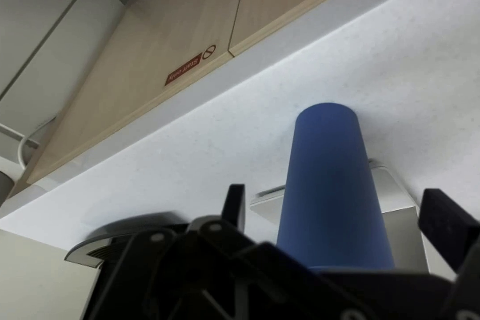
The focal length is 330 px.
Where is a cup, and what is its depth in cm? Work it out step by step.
Location: (329, 178)
Edges: (282, 204), (373, 181)
Apparent size = √((373 − 282)² + (204 − 181)²) = 94 px
Physical size ≈ 7.1 cm
Distance from the camera = focal length × physical size ÷ apparent size = 330 × 7.1 ÷ 94 = 24.9 cm
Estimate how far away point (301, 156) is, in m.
0.261
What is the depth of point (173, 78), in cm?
42.4
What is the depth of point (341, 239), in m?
0.200
